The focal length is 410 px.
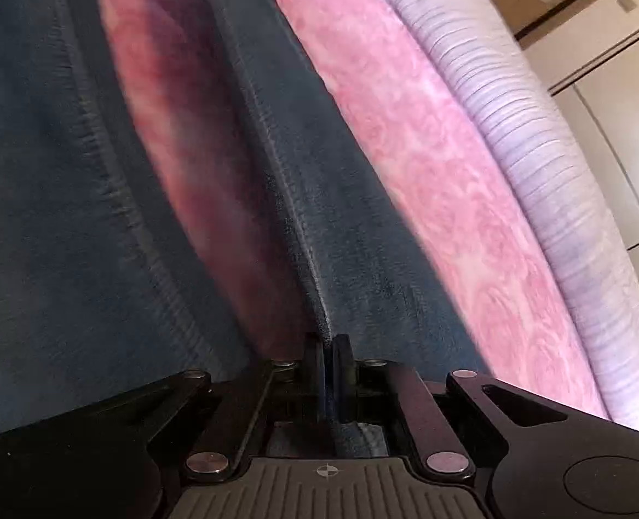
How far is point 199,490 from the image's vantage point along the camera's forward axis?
52mm

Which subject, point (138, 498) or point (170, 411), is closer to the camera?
point (138, 498)

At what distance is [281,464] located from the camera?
0.196ft

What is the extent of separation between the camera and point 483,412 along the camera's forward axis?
0.071 metres

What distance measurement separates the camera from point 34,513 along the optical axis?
0.128ft

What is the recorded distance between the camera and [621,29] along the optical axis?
1391 millimetres

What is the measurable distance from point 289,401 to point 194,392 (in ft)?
0.073

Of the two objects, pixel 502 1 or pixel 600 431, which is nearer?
pixel 600 431

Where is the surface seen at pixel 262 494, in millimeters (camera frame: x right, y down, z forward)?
(-8, 34, 52)

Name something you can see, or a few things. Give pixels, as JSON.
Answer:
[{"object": "pink blanket", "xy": [438, 174]}, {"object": "ribbed white cover", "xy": [520, 125]}]

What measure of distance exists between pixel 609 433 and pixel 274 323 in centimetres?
12.2

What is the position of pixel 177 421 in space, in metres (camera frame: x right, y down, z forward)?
(-0.027, 0.031, 0.071)

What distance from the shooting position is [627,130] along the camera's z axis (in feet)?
4.986

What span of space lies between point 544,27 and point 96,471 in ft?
7.719

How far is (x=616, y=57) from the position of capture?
1459mm

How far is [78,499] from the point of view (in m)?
0.045

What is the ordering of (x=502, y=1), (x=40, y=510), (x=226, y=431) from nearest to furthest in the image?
(x=40, y=510) < (x=226, y=431) < (x=502, y=1)

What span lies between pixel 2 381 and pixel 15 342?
0.012 m
